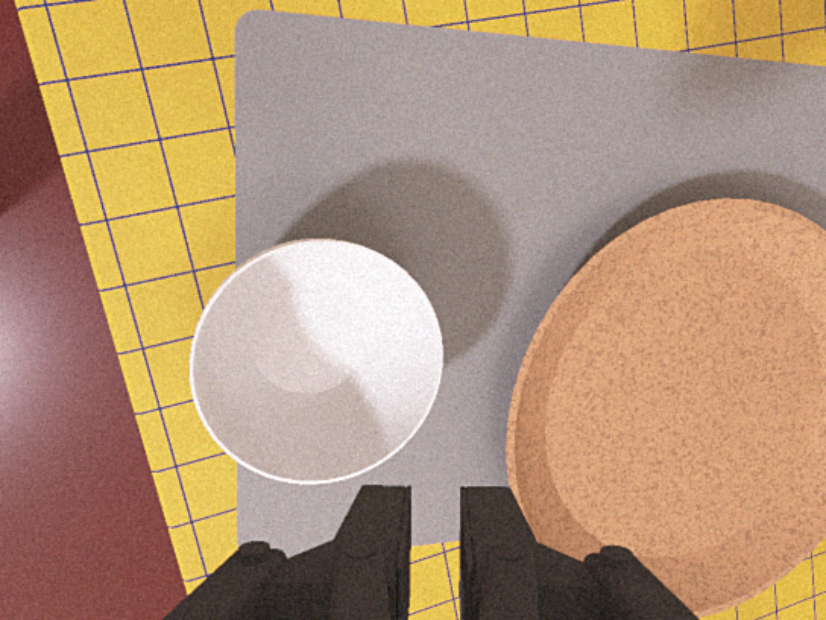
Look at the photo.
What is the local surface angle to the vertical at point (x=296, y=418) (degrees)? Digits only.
44
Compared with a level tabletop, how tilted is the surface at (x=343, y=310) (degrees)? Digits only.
0
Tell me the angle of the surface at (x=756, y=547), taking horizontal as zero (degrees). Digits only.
33
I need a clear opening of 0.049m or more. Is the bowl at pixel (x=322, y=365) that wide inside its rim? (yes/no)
Yes
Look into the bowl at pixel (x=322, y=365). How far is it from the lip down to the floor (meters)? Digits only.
0.039
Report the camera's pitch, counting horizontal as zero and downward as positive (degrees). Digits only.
71
